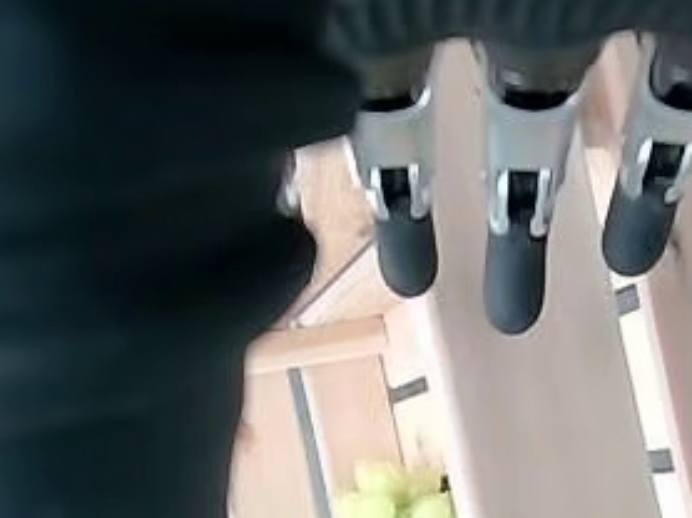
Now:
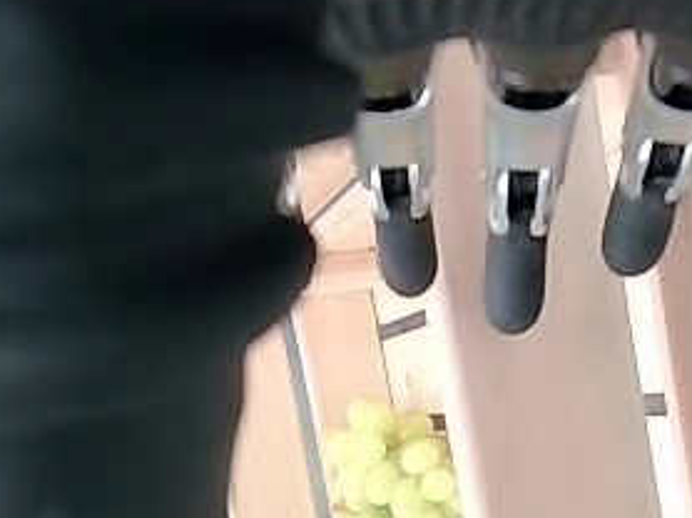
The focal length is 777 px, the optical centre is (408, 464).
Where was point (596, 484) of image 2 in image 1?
out of view
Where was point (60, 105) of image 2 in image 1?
on the gripper
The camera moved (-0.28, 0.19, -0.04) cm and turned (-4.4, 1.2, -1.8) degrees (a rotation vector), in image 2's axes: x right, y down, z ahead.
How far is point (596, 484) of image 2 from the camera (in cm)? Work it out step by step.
In image 1: out of view, so can't triangulate
Depth: about 18.9 cm
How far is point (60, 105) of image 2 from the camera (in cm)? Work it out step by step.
In image 1: it moves with the camera, so can't triangulate
Depth: about 4.4 cm
